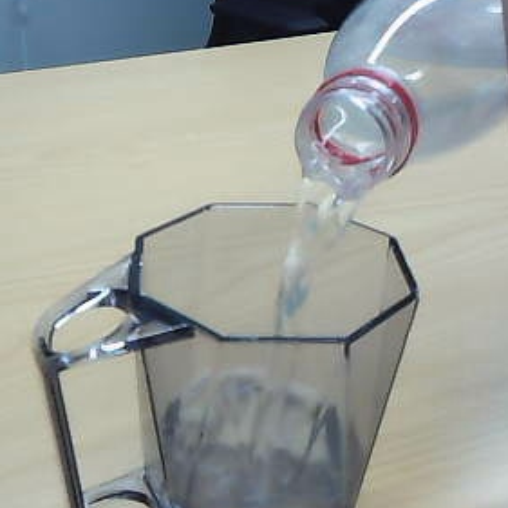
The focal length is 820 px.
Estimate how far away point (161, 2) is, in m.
1.94
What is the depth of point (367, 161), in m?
0.23
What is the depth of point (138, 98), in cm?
65.5
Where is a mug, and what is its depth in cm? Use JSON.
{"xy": [257, 414], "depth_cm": 21.7}
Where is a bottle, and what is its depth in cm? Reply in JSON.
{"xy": [414, 67], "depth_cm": 22.8}
